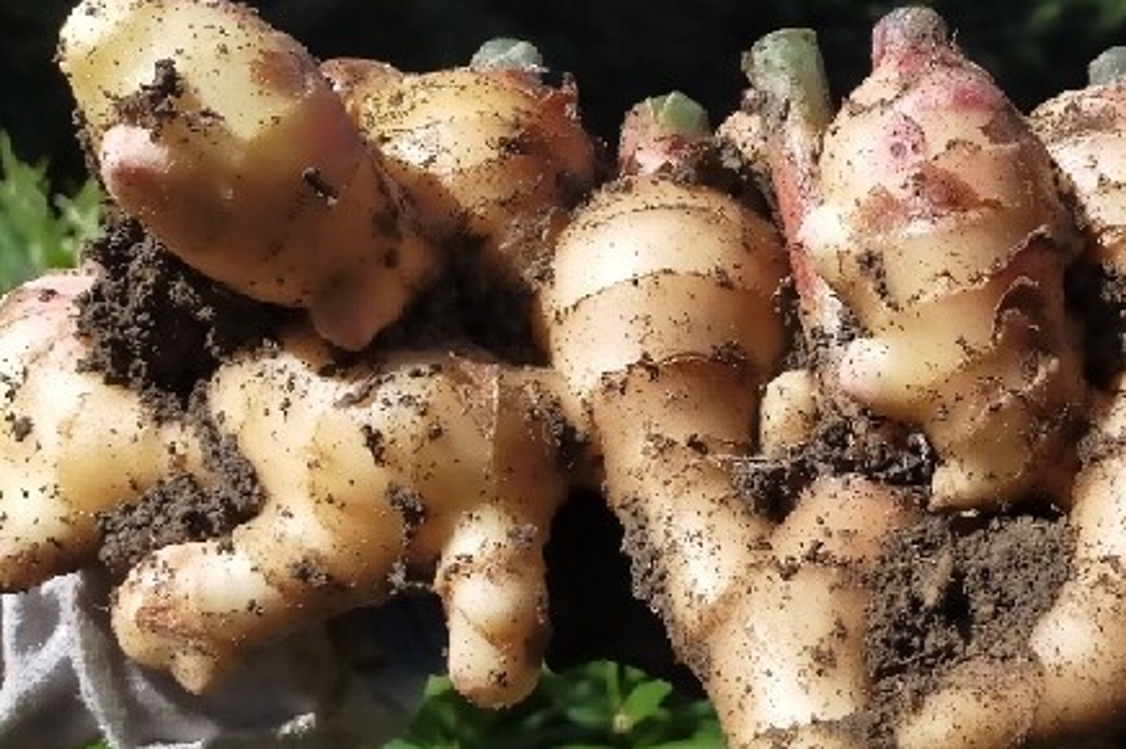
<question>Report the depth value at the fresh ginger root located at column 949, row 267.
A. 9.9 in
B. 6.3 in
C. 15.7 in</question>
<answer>C</answer>
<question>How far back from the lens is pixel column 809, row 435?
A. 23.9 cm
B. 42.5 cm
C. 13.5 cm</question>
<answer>B</answer>
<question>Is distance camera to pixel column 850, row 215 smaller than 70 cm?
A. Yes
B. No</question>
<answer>A</answer>
